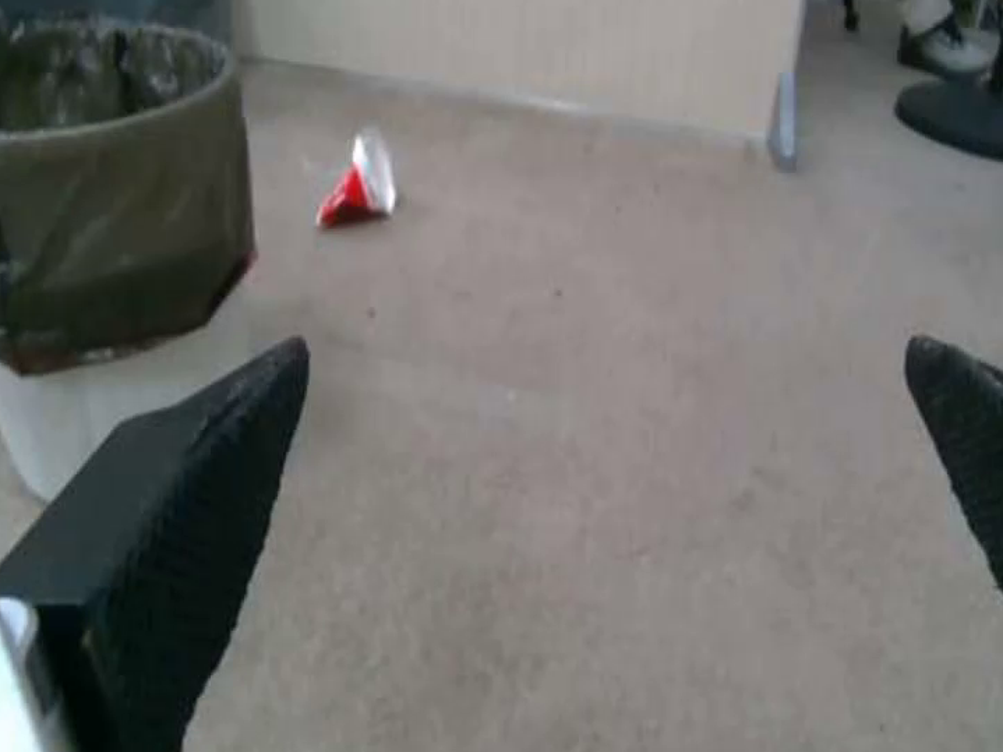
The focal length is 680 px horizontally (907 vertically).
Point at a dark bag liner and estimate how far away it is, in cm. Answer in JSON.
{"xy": [64, 158], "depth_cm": 44.6}
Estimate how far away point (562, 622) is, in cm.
49.3
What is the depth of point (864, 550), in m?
0.569
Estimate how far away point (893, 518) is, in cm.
60.1
